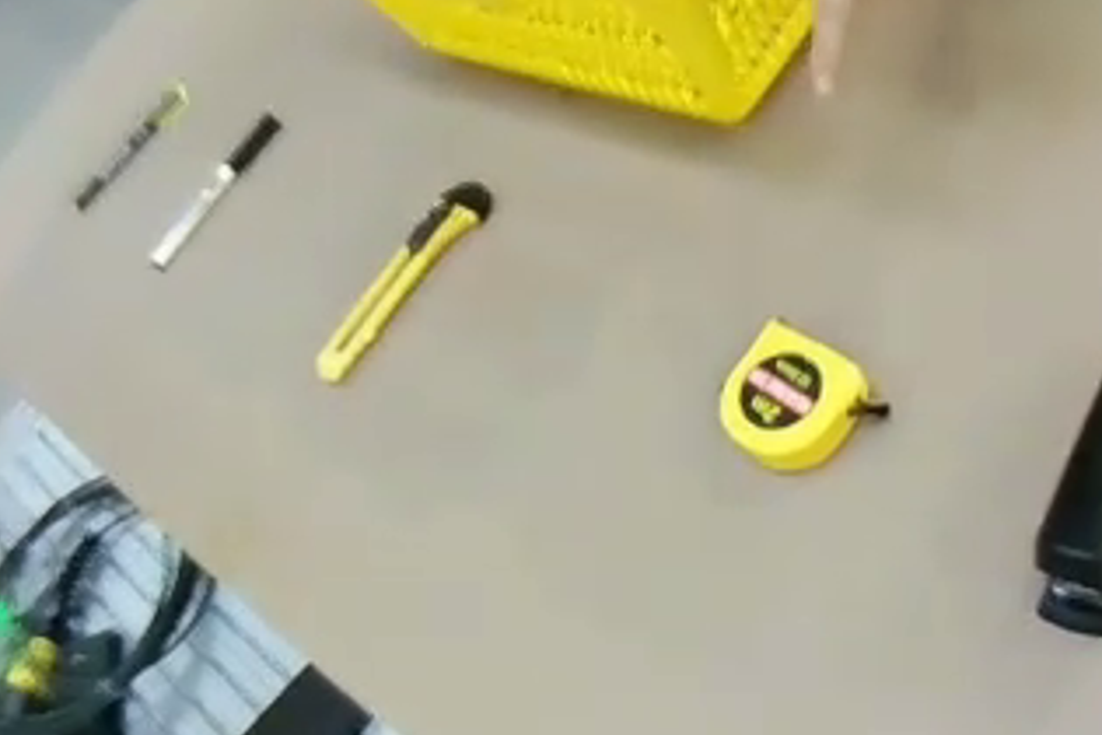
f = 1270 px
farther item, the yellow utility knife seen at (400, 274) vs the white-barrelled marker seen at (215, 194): white-barrelled marker
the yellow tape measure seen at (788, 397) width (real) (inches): 2.5
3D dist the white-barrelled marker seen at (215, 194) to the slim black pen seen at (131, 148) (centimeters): 15.9
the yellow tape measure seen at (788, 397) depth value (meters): 0.554
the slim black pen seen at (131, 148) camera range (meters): 0.960
